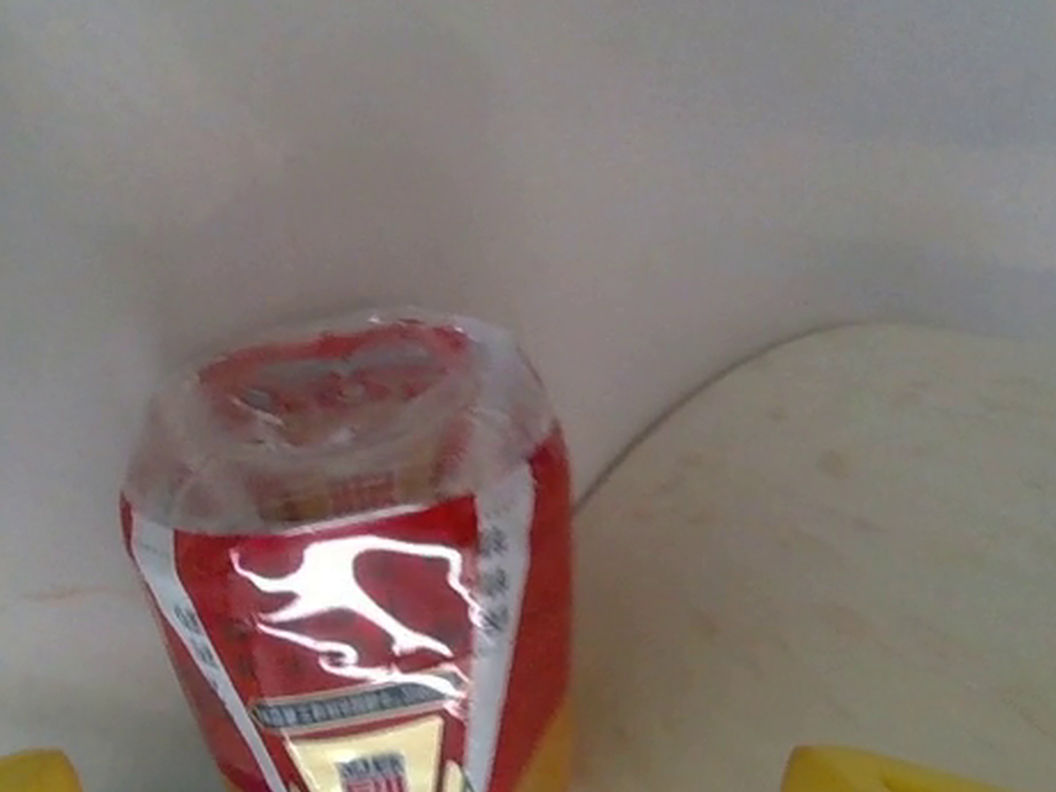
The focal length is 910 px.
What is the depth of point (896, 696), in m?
0.14
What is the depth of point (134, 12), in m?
0.13
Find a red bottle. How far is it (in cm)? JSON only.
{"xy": [356, 646], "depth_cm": 11.0}
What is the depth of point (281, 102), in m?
0.14
